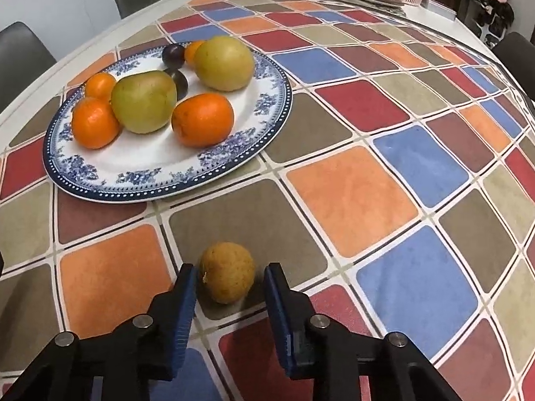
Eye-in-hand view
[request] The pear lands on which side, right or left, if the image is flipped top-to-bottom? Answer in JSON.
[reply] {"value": "left"}
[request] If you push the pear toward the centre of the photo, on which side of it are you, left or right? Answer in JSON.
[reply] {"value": "left"}
